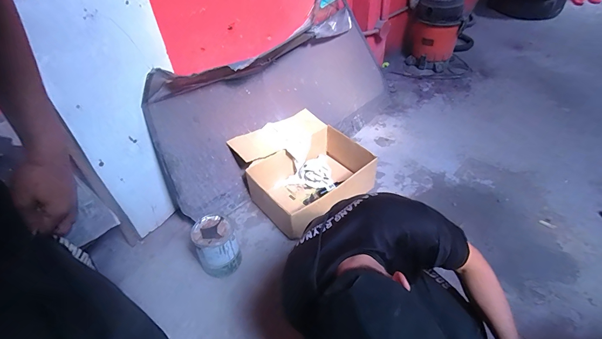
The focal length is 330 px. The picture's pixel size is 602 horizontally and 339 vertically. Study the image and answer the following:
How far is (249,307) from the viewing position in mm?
1223

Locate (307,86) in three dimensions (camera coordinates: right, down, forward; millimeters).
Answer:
(35, -430, 1711)

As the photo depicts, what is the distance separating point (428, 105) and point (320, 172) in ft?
2.811

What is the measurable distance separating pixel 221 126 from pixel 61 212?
1.019m

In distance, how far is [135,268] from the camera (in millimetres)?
1327

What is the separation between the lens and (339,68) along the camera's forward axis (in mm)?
1765

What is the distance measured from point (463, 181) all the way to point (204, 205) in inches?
46.85

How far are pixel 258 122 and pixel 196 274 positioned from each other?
0.740m

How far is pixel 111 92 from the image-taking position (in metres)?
1.104

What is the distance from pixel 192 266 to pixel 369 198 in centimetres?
91.3

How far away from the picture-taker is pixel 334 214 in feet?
2.700

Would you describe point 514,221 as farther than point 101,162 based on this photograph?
Yes

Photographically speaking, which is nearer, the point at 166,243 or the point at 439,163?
the point at 166,243

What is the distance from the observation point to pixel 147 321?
31.28 inches

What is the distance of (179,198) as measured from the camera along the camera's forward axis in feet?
4.434

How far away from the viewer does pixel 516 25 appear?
2297 millimetres

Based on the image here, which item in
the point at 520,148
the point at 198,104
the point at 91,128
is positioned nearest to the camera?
the point at 91,128

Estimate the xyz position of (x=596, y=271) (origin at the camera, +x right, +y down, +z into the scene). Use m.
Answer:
(1.013, 0.348, 1.127)

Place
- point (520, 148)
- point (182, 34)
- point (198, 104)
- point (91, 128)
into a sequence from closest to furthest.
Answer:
point (91, 128) < point (182, 34) < point (198, 104) < point (520, 148)

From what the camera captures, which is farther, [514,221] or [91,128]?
[514,221]

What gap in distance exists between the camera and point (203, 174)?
1.424 m

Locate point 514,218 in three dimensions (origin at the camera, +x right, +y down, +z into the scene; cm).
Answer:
(87.8, 20.0, 135.1)

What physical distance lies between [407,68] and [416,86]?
255 mm
